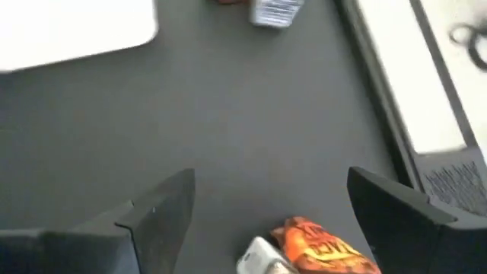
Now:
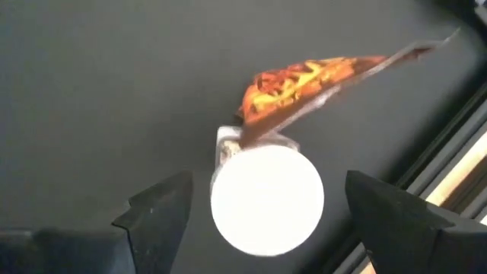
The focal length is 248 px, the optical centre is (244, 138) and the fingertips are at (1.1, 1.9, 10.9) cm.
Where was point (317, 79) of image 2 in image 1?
[344, 262]
